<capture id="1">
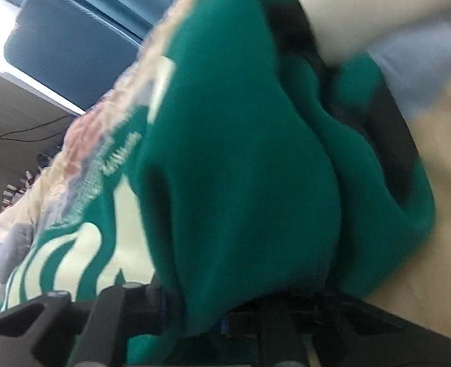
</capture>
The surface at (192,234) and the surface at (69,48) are 1.318 m apart.
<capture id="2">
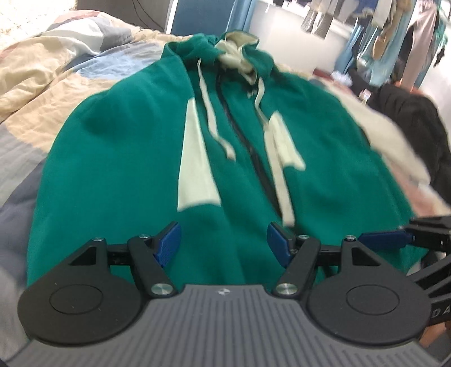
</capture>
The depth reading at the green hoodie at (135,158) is 0.224 m.
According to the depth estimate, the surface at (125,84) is 0.266 m from the camera.
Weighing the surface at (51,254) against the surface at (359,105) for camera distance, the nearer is the surface at (51,254).
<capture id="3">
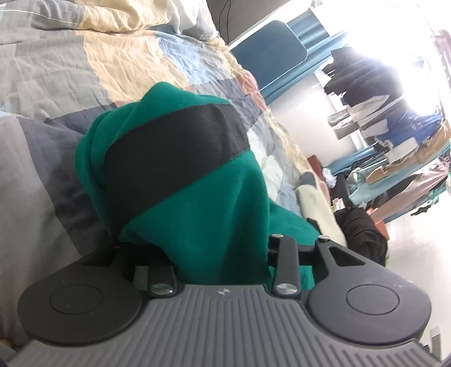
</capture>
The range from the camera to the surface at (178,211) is 0.080 m.
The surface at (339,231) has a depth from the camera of 0.713 m.
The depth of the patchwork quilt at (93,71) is 0.266 m.
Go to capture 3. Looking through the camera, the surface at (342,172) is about 2.447 m away.
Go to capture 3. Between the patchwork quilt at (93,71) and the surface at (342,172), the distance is 2.777 m.
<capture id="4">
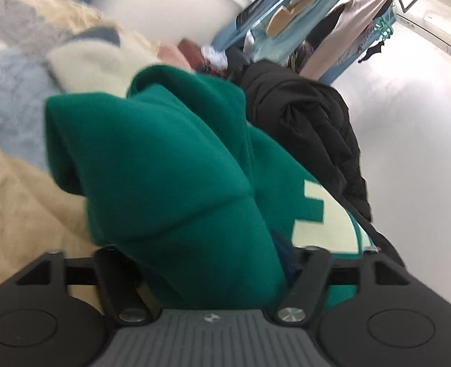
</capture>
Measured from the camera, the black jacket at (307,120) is 0.418 m away.
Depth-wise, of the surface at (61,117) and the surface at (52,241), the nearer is the surface at (61,117).
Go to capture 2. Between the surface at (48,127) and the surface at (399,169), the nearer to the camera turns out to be the surface at (48,127).
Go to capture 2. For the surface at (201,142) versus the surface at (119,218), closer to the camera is the surface at (119,218).
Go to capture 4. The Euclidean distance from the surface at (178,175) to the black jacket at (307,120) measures 0.387 m.
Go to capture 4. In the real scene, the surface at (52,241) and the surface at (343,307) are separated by 0.191 m, point to point.
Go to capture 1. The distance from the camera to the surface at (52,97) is 1.278 m.
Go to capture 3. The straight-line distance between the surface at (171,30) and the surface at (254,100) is 0.414 m.
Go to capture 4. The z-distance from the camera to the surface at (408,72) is 1.746 m.
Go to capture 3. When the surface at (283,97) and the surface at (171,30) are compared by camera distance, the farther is the surface at (283,97).
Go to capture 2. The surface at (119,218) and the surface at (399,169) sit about 0.603 m from each other.
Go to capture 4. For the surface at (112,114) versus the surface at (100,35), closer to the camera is the surface at (112,114).
